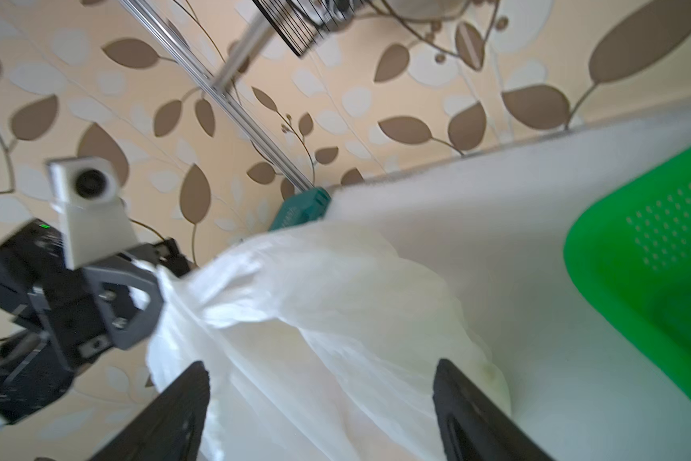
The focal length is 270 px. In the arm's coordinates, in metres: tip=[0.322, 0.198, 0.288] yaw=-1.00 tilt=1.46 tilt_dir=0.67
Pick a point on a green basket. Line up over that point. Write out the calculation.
Green basket: pixel (630, 239)
Spot straight below the gripper: below the picture
Error right in the picture ~ 0.174 m
Error up in the picture ~ 0.136 m
Picture right, in the arm's axes = (cos(yaw), sin(yaw)) = (cos(-1.00), sin(-1.00)) = (0.540, -0.841)
Picture up, in the arm's axes = (-sin(yaw), cos(yaw)) = (0.841, 0.540)
Move = error right * picture right + error up * picture up = 0.174 * (0.540, -0.841) + 0.136 * (0.841, 0.540) = (0.208, -0.073) m
New position = tip + move = (0.322, 0.198) + (0.208, -0.073) = (0.530, 0.125) m
Length of the move = sqrt(0.208**2 + (-0.073)**2) = 0.220 m
Lined up before moving (within 0.02 m)? 0.220 >= 0.02, so no
